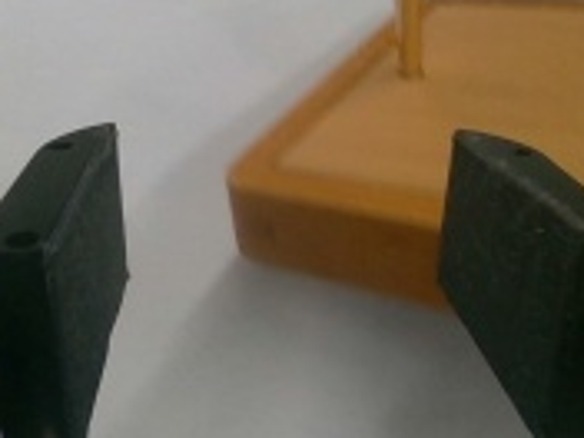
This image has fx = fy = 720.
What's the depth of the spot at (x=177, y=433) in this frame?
The spot at (x=177, y=433) sits about 15.0 cm away.
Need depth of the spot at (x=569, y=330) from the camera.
Close to 7.8 cm.
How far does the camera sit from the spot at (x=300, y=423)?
Looks like 15.9 cm.
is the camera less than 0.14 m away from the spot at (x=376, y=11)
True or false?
False
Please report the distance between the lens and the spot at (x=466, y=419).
16.9 cm.
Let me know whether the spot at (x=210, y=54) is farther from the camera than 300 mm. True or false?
False
